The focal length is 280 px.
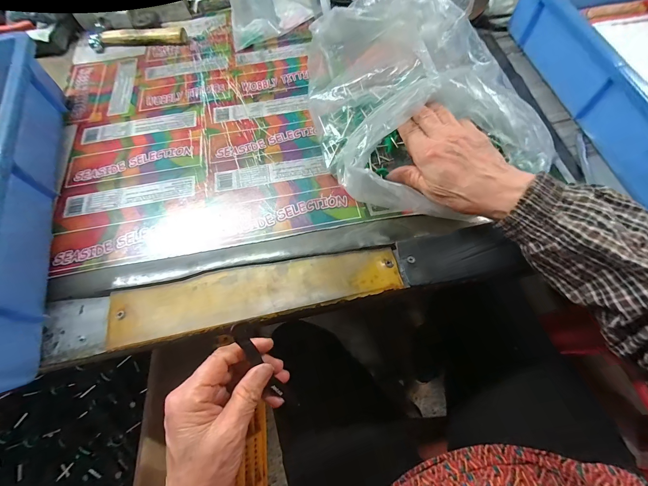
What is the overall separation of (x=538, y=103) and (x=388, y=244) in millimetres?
303

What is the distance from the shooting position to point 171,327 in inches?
10.57

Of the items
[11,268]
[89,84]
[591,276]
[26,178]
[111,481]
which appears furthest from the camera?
[89,84]

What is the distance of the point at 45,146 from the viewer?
1.112 feet

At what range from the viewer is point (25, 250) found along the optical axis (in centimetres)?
27.0

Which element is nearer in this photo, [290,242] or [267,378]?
[267,378]

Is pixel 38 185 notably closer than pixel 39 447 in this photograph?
Yes

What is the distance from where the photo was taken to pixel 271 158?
35.1cm

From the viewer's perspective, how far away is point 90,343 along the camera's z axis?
271 mm

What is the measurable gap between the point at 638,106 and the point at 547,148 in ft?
0.305

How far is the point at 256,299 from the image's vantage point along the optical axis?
0.906 ft

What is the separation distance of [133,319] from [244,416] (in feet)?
0.488

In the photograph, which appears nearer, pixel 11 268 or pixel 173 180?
pixel 11 268

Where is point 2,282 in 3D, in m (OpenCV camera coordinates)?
(-0.271, 0.033, 0.237)

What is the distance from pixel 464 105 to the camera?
1.006 ft

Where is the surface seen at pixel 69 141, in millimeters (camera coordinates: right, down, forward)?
(-338, -135, 374)

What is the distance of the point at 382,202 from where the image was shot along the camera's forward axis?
28.9 cm

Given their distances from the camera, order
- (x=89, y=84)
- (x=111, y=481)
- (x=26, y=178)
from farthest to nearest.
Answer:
1. (x=89, y=84)
2. (x=111, y=481)
3. (x=26, y=178)

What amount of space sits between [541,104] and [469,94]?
0.161 meters

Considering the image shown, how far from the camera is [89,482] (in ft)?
1.157

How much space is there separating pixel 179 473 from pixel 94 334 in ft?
0.539

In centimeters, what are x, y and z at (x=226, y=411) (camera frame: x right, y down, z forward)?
(-7.5, 13.0, 21.8)

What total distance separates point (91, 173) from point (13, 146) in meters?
0.073
